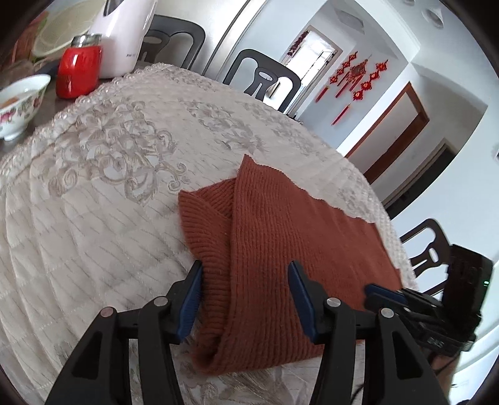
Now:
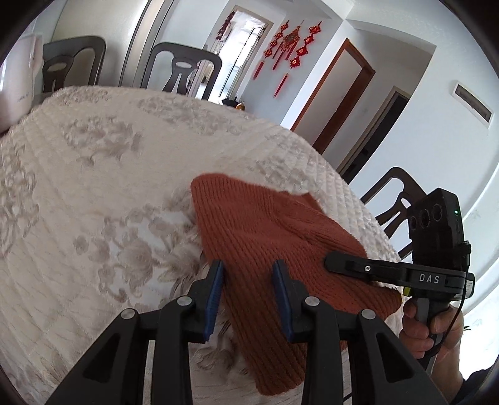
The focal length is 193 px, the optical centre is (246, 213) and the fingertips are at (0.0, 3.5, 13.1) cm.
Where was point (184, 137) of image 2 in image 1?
[290, 152]
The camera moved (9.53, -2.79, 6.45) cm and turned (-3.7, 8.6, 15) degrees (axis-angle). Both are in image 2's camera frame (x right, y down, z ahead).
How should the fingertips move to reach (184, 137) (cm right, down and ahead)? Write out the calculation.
In image 1: (290, 152)
Lens distortion: too large to triangulate
Estimated depth: about 27.5 cm
Right of the camera: about -9.8 cm
Down from the camera: about -12.0 cm
From the fingertips = (right, down, depth) - fingertips = (-9.8, -12.0, 27.5) - (0.0, 3.5, 13.1) = (-9.8, -15.5, 14.4) cm
Would closing now pinch that exact spot? no
